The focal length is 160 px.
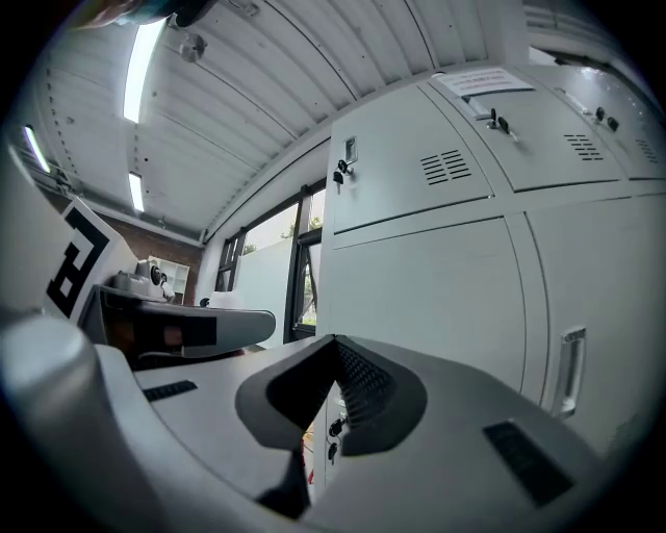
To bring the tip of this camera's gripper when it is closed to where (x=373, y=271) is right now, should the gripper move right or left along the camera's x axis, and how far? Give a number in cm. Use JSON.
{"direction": "right", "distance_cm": 6.2}

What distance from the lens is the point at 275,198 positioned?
196.7cm

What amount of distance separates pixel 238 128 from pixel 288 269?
5.316 feet

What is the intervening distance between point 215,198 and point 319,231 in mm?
2329

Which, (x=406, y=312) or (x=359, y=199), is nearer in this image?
(x=406, y=312)

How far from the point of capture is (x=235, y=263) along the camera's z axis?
2530 mm

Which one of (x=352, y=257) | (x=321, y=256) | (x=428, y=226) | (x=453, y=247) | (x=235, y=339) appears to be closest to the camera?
(x=235, y=339)

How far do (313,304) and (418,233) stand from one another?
1.39 m

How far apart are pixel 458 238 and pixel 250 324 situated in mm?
238

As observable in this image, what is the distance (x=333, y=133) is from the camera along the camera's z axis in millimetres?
406

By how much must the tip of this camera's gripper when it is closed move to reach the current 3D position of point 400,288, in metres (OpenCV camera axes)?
(0.092, -0.016, 0.090)

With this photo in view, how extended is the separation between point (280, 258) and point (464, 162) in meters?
1.77

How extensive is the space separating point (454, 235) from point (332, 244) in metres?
0.19

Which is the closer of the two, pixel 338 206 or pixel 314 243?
pixel 338 206

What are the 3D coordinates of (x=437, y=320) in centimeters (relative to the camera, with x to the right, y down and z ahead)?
(11.9, 7.0, 15.9)

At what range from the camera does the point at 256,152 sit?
154.4 cm

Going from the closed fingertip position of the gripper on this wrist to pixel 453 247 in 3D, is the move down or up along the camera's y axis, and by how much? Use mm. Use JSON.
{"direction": "up", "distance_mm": 70}

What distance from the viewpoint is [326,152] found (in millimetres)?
1308

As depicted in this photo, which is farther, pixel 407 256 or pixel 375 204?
pixel 375 204

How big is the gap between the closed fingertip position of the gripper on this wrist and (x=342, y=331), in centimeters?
13.4

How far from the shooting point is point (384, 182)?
9.96 inches

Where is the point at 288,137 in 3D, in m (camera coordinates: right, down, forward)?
(-0.503, -1.320, 1.406)

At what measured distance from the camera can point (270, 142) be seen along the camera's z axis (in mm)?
1431

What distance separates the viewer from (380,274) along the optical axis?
0.715ft

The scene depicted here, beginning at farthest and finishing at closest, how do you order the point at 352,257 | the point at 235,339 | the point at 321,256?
1. the point at 321,256
2. the point at 352,257
3. the point at 235,339

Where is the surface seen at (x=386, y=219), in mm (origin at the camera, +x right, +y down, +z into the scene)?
(80, -65, 236)

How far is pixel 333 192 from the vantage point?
325 mm
